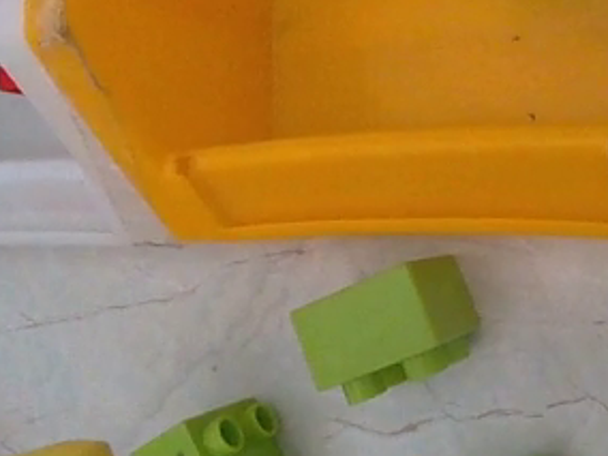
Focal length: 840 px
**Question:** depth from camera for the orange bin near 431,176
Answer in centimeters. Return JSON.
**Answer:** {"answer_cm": 16.6}

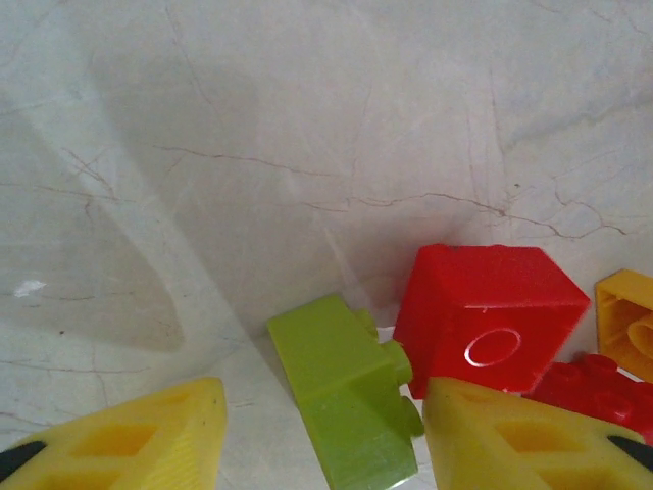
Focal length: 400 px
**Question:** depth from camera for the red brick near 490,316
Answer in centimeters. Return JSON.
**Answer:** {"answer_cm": 8.0}

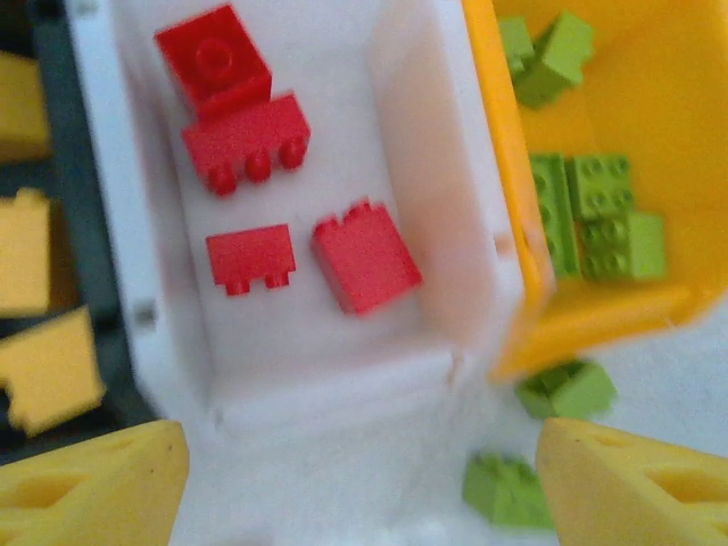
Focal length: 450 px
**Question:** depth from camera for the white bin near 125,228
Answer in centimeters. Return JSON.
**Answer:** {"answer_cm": 12.2}

